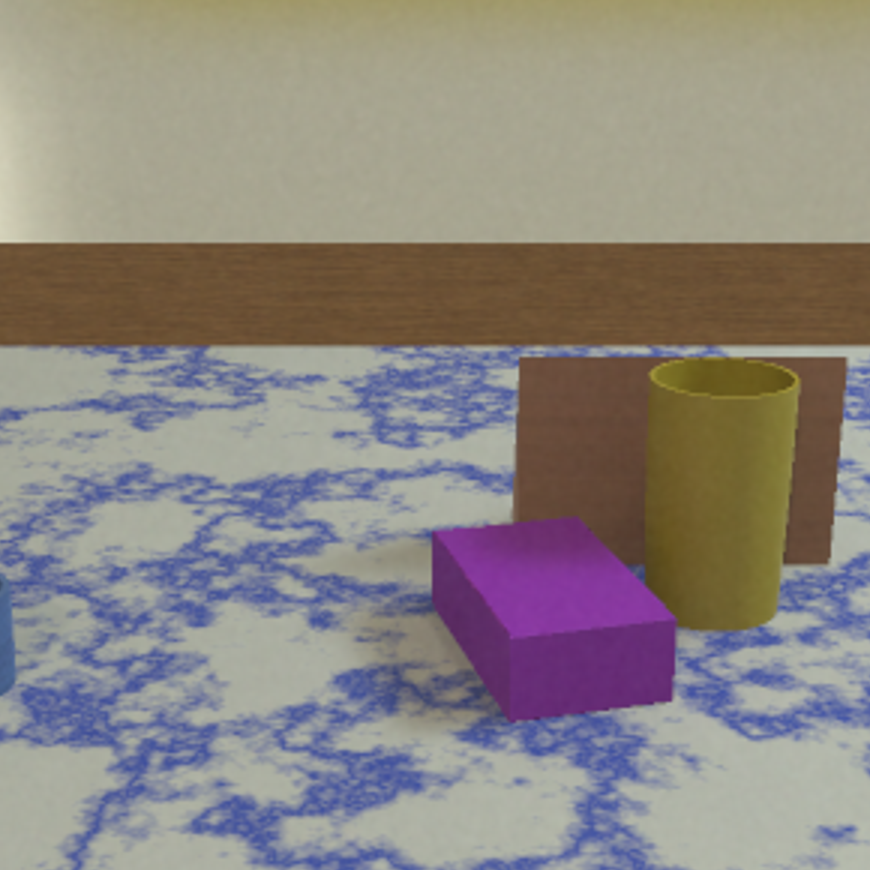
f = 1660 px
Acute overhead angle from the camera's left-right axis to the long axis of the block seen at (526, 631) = 75°
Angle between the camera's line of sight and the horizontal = 18°
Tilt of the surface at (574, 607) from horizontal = 0°
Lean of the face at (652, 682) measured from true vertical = 0°
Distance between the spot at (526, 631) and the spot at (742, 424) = 8.8 centimeters
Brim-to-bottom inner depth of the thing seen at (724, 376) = 6.6 centimeters
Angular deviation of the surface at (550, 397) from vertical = 0°
